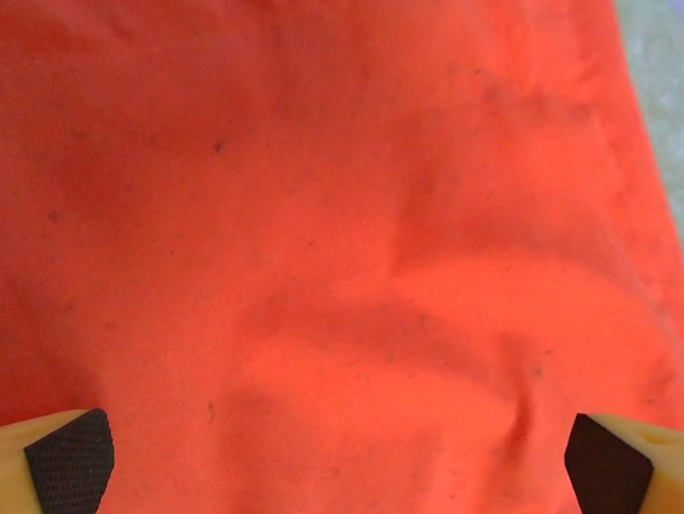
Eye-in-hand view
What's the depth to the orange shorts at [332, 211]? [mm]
164 mm, roughly.

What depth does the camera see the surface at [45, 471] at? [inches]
It's 2.9 in away.

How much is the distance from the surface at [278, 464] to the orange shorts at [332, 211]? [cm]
My estimate is 8.5 cm.

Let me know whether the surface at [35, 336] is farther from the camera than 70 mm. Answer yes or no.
yes

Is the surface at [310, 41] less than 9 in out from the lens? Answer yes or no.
yes

